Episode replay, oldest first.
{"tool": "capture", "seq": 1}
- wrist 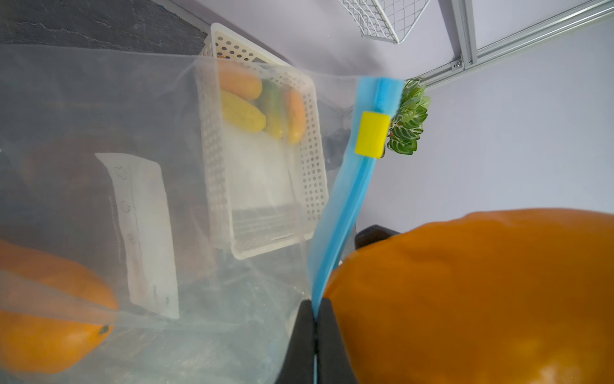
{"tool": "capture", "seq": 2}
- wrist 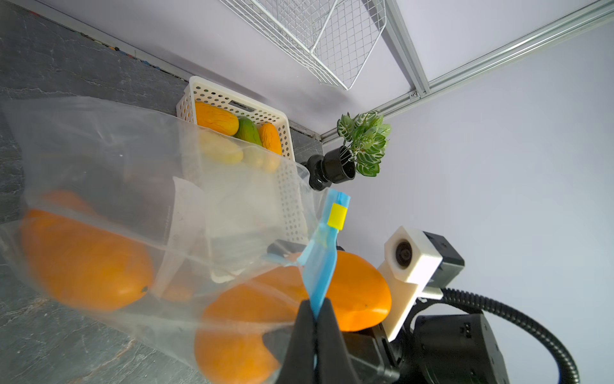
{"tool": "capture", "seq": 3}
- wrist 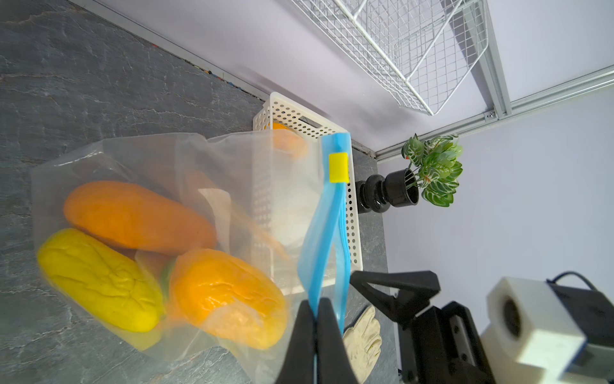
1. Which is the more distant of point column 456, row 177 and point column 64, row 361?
Point column 456, row 177
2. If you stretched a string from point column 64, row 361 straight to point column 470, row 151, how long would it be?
92.7 centimetres
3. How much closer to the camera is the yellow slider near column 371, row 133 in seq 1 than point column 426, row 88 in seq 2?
56.0 centimetres
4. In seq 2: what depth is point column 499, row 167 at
59.1 centimetres
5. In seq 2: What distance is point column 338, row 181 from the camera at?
58.7 centimetres
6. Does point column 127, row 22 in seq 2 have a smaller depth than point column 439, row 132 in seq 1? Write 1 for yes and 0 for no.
1
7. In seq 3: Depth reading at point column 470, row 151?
67.3 centimetres
